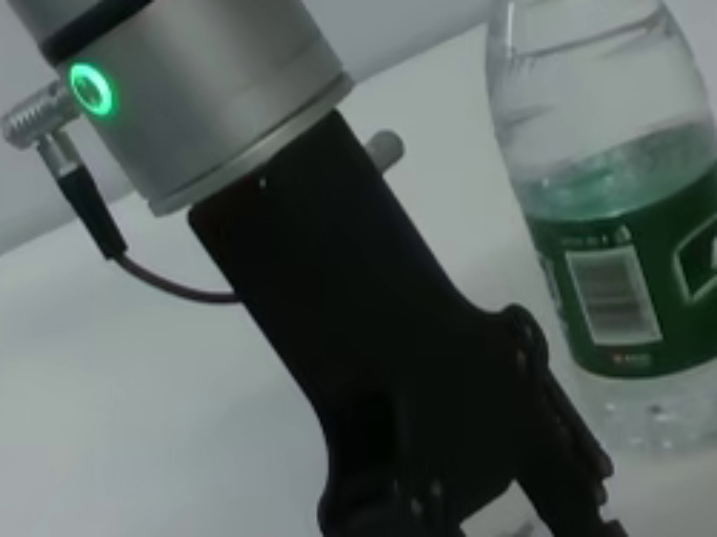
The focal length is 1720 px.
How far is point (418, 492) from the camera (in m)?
0.374
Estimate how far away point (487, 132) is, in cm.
79.7
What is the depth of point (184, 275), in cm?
77.3
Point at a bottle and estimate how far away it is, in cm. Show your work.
Location: (604, 124)
Edges: (508, 175), (710, 112)
Apparent size = √((710 − 508)² + (175 − 112)²) = 212 px
Real size ≈ 5.8 cm
Depth = focal length × real size / apparent size = 1720 × 5.8 / 212 = 47.1 cm
